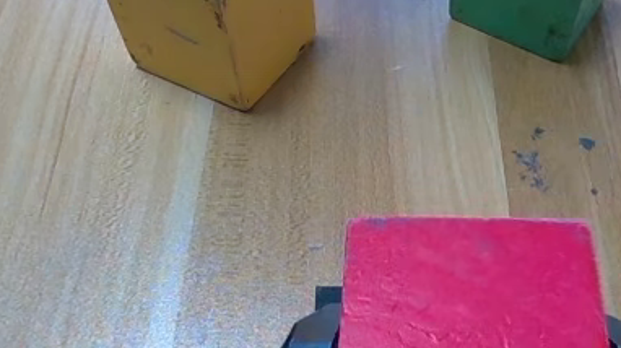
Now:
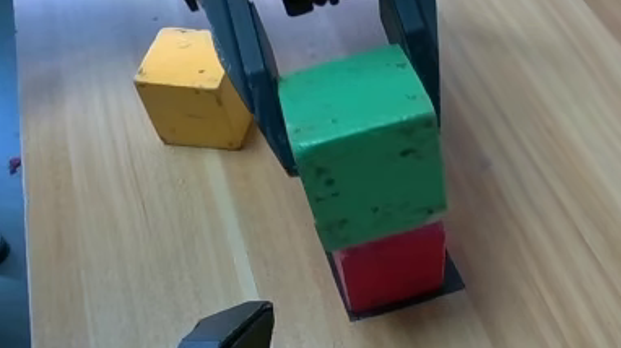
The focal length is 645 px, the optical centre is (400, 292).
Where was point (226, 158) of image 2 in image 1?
[223, 117]
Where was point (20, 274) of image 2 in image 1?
hidden
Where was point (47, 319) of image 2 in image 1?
out of view
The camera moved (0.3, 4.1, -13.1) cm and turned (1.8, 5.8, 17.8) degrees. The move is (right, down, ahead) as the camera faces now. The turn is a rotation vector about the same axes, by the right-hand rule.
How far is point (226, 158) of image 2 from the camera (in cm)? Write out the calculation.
In image 1: (223, 117)
Lens distortion: small
With the camera's turn undone = (223, 117) rotated by (-1.8, -5.8, -17.8) degrees = (109, 207)
Disparity in x = 109 - 226 = -117 px
Pixels from centre = 109 - 400 = -291 px
Depth = (focal length · move right - pixels from centre · move ahead) / disparity = (645 · 0.3 - (-291) · (-13.1)) / (-117) = (193.5 - 3812.1) / (-117) = -3618.6 / (-117) = 30.9 cm
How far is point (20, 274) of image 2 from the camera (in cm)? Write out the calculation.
In image 1: hidden, so can't triangulate
Estimated depth ≈ 116.9 cm
